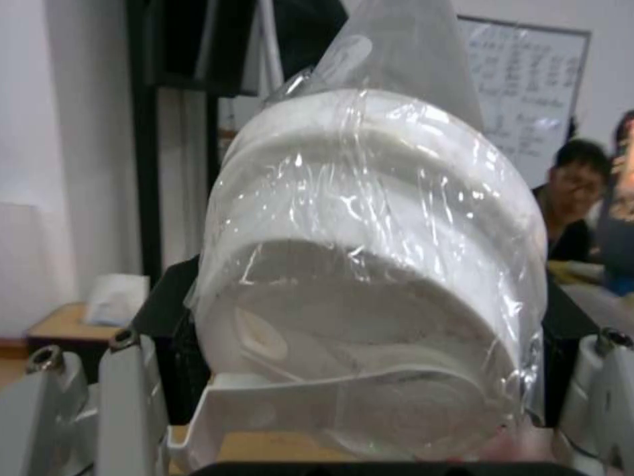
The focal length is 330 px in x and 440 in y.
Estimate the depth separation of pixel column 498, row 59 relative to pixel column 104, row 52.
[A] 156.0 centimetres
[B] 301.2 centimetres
A

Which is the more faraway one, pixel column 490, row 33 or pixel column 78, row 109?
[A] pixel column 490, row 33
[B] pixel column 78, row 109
A

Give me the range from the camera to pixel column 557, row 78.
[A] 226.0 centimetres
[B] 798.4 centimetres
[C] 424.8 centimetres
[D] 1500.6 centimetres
A

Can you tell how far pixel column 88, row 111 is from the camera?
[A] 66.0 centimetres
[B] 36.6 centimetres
A

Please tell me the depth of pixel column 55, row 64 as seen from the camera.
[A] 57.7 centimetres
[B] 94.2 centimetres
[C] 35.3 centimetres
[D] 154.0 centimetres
A

